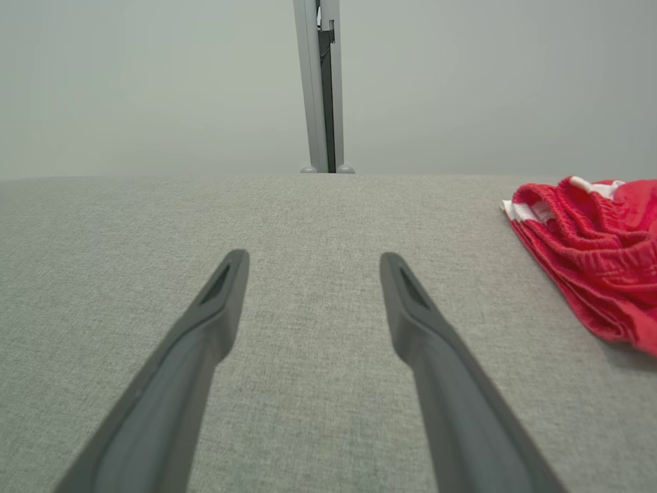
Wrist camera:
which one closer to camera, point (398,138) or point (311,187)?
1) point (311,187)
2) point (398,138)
1
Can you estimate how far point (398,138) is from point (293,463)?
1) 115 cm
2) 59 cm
2
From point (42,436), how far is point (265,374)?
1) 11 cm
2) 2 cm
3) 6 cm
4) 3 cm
1
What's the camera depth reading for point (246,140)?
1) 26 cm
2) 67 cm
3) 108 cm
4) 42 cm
2
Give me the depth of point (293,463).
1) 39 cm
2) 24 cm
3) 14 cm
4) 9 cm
3
